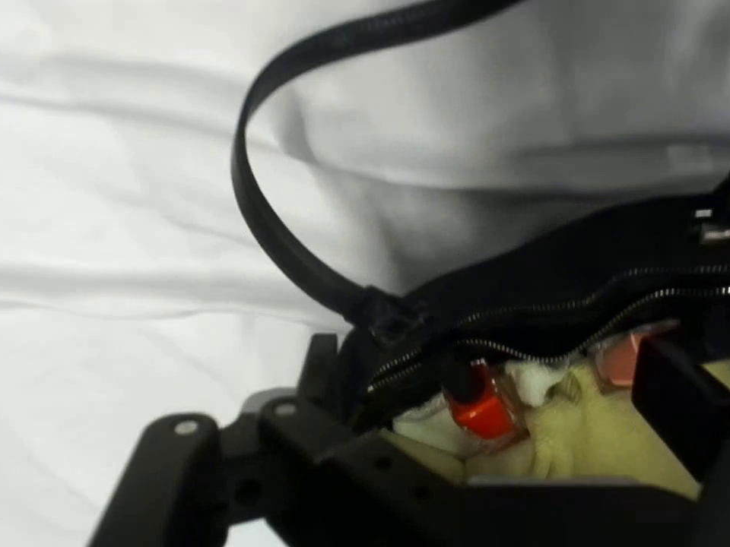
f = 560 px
Prompt: Range to the red bottle at x=490, y=418? Use a full sentence.
Response: The camera sees the red bottle at x=490, y=418 at a depth of 271 millimeters.

Prompt: Using depth, how far is the unzipped black bag at x=540, y=267 from the salmon-pink bottle at x=620, y=359? Use a full sentence.
Response: Measured in 3D, the distance from the unzipped black bag at x=540, y=267 to the salmon-pink bottle at x=620, y=359 is 73 millimeters.

Prompt: depth from camera for the spot at x=587, y=99
Use a full sentence.
Response: Along the camera's viewing axis, the spot at x=587, y=99 is 246 millimeters out.

Prompt: How far back from the lens is the spot at x=72, y=218? Use a full sentence.
Response: The estimated depth of the spot at x=72, y=218 from the camera is 333 millimeters.

Prompt: Depth to the unzipped black bag at x=540, y=267, please. Use a full sentence.
Response: Measured from the camera, the unzipped black bag at x=540, y=267 is 229 millimeters away.

Prompt: Measure how far the red bottle at x=490, y=418 and the spot at x=83, y=46 are from each other. Use a full sentence.
Response: The segment joining the red bottle at x=490, y=418 and the spot at x=83, y=46 has a length of 271 millimeters.

